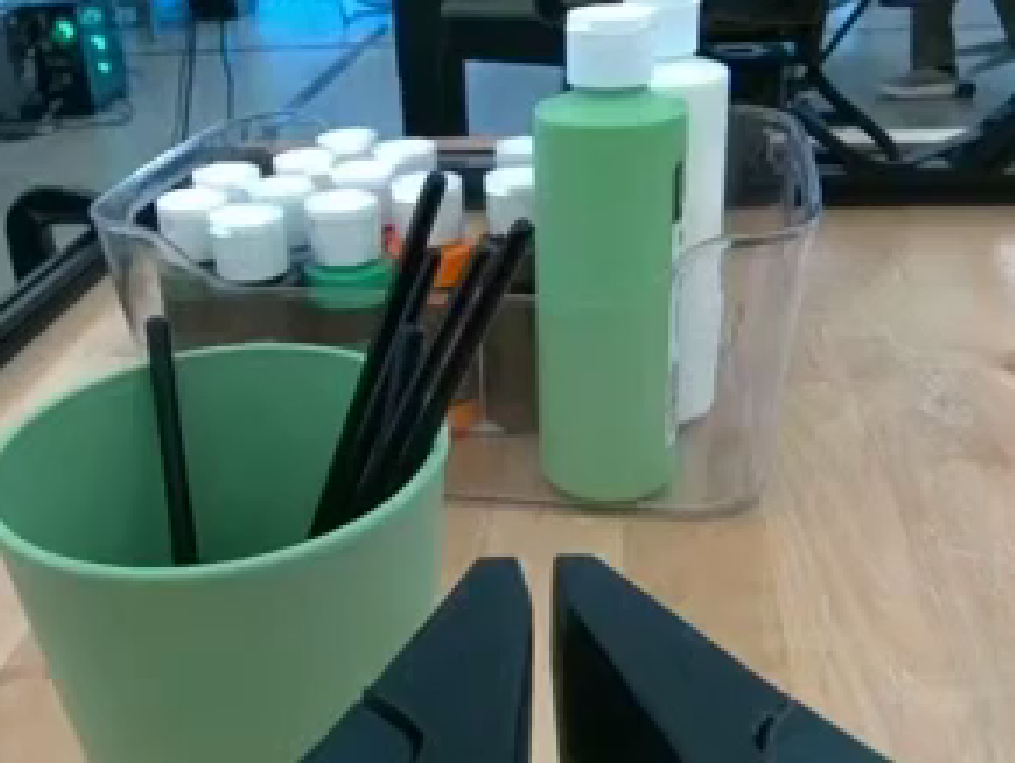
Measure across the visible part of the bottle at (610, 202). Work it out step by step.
Actual span ≈ 16.4 cm
Edge pixels: (610, 5), (610, 502)
Span in the image = 502 - 5 = 497 px
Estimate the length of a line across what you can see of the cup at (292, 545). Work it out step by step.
Actual span ≈ 7.5 cm
Edge pixels: (47, 650), (443, 482)
Span in the image = √((443 - 47)² + (650 - 482)²) = 430 px
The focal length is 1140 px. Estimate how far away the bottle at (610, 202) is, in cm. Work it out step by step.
Distance = focal length · actual span / span in the image = 1140 · 16.4 / 497 = 37.6 cm
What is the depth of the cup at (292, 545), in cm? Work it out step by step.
Distance = focal length · actual span / span in the image = 1140 · 7.5 / 430 = 19.9 cm
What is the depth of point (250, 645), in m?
0.187
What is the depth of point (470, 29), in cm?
109.8
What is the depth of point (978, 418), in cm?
44.4
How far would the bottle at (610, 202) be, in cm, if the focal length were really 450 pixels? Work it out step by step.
Distance = focal length · actual span / span in the image = 450 · 16.4 / 497 = 14.8 cm
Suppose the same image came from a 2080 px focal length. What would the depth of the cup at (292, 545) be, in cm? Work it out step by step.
Distance = focal length · actual span / span in the image = 2080 · 7.5 / 430 = 36.3 cm
